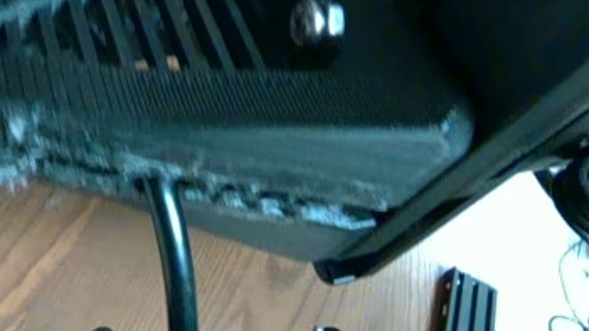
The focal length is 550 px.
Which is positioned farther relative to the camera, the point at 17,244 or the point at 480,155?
the point at 17,244

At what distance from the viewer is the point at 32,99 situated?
64 millimetres

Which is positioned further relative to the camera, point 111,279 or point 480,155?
point 111,279

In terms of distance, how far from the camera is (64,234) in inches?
20.25

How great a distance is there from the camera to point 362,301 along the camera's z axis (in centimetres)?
62.5

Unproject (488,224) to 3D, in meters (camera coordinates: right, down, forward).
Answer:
(0.261, 0.081, 0.789)

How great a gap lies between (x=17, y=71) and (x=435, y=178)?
5.9 cm

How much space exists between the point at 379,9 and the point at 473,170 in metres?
0.026

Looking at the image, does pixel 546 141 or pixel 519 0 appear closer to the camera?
pixel 519 0

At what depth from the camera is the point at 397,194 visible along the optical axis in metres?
0.080

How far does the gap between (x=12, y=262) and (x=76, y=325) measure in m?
0.084

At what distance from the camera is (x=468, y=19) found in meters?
0.075

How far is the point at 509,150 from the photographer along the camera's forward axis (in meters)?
0.079

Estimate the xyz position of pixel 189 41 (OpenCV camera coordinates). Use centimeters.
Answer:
(-1.5, -1.8, 7.8)

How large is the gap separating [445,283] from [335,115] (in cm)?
66.1

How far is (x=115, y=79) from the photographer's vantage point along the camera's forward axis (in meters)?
0.069

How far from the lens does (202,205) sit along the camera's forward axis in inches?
3.16

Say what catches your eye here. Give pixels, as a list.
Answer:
- black cable (174, 316)
